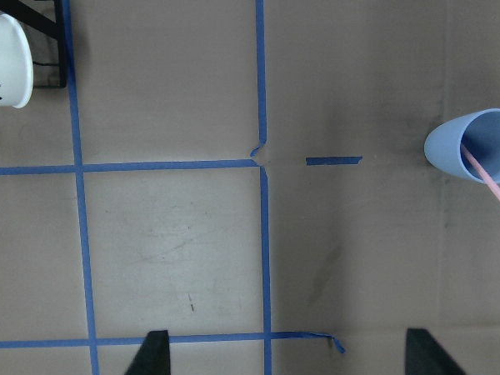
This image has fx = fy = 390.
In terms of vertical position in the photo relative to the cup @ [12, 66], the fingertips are further down.
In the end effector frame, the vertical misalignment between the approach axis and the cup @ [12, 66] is 158mm up.
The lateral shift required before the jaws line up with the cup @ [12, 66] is 250mm left.
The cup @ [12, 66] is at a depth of 368mm.
